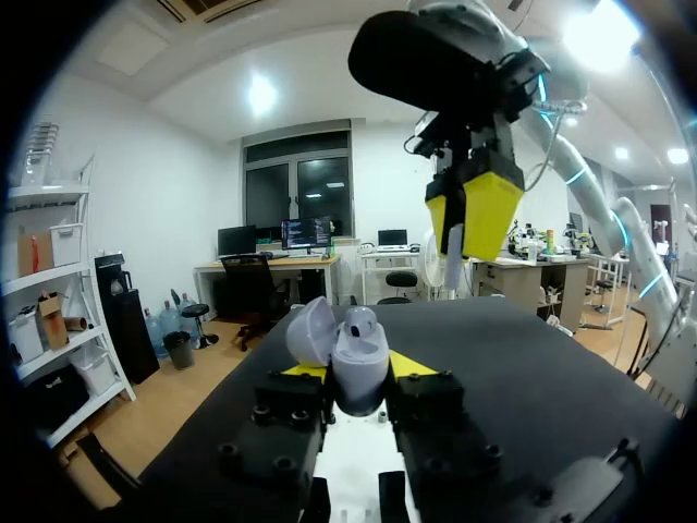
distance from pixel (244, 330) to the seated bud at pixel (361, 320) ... 239 cm
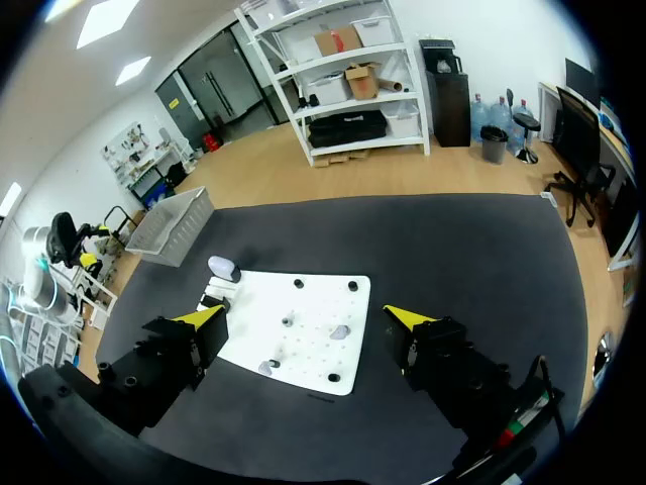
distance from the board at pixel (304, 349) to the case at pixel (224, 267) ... 18 cm
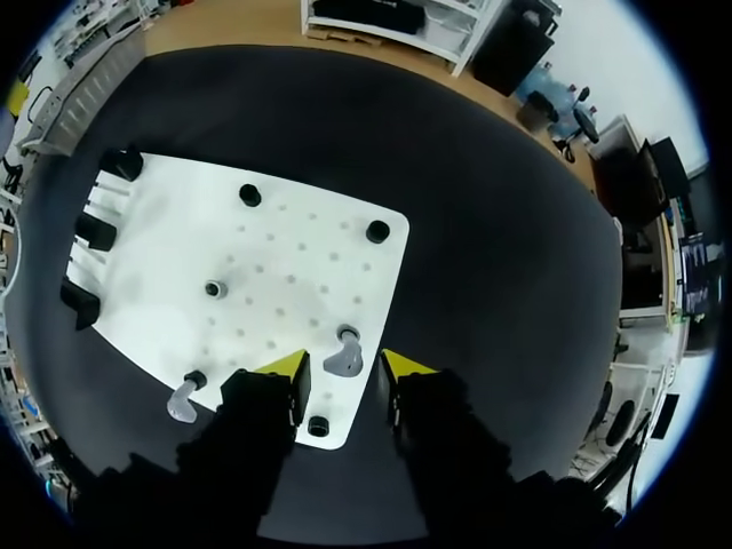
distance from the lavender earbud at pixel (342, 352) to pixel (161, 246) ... 14 cm
